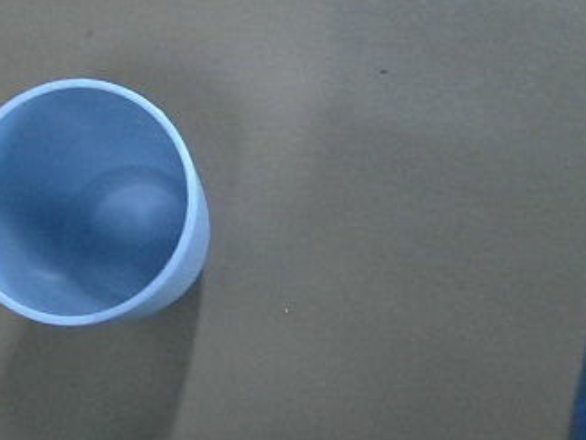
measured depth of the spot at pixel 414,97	14 inches
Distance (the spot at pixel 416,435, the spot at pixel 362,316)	2 inches
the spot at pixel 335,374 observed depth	14 inches
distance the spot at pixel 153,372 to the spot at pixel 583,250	7 inches
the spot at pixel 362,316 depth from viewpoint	14 inches
